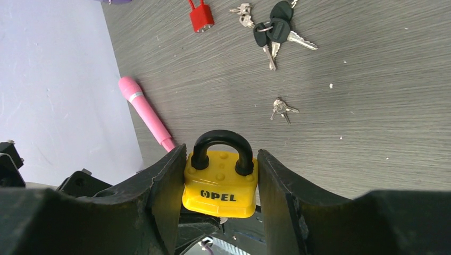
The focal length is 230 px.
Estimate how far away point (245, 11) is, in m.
0.310
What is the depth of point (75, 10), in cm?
64.6
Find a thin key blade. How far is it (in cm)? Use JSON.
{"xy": [293, 38], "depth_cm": 26.7}
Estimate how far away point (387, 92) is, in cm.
22.5
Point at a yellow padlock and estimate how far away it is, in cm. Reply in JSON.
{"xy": [221, 172], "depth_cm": 13.7}
